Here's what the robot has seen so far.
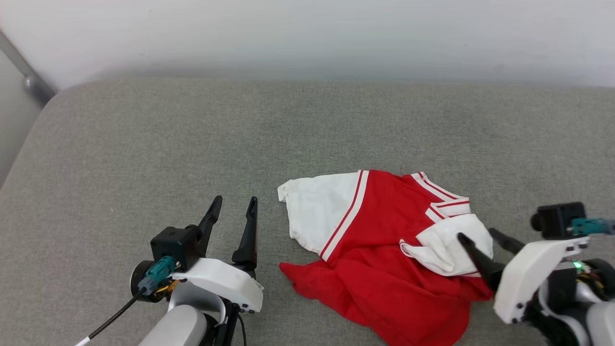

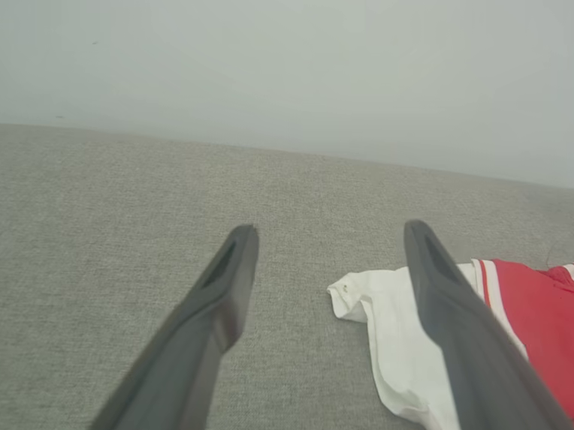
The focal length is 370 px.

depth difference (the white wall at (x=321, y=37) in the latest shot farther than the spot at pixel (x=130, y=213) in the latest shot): 19.3 cm
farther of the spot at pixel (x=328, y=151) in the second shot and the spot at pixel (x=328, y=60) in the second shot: the spot at pixel (x=328, y=151) in the second shot
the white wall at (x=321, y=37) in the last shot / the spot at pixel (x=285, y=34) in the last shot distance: 4.7 cm
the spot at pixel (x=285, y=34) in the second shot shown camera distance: 49.2 cm
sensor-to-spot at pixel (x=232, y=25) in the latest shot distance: 48.9 cm
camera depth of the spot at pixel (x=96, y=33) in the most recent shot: 50.1 cm
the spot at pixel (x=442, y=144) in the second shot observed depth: 58.3 cm
